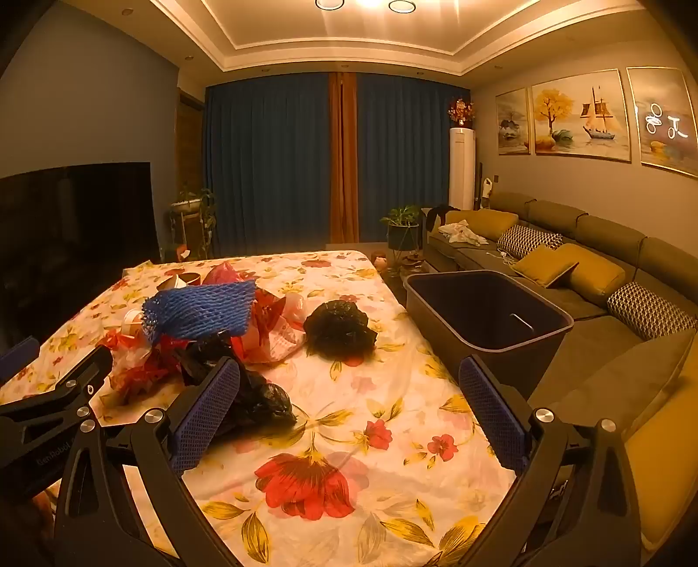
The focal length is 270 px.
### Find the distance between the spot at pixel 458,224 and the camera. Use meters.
2.56 m

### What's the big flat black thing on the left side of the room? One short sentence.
It looks like a large flat-screen TV that's turned off.

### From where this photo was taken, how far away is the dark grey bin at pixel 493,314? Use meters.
0.50 m

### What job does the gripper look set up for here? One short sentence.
It looks like clearing the trash off the table into the bin.

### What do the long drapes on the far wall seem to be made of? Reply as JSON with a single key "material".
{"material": "fabric"}

